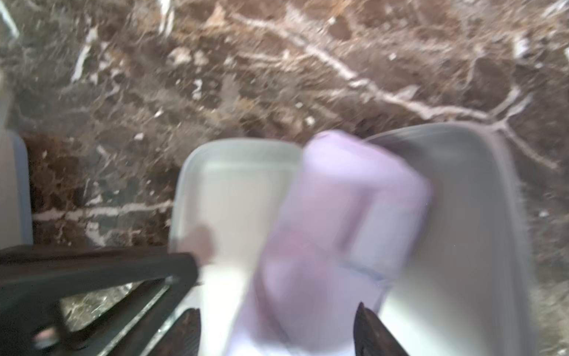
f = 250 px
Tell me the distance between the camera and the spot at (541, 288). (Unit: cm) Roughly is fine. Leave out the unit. 16
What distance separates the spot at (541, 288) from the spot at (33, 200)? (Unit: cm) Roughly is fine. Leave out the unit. 35
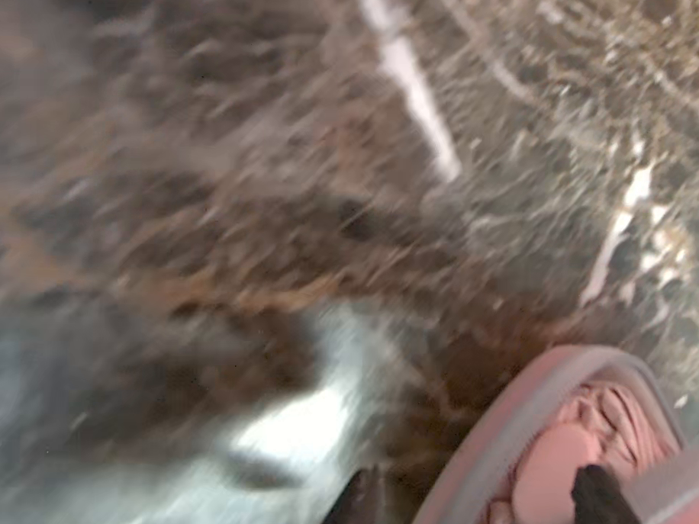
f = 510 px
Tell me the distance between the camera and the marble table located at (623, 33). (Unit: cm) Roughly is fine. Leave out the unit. 11
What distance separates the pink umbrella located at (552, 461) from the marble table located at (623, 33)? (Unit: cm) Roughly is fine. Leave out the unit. 10
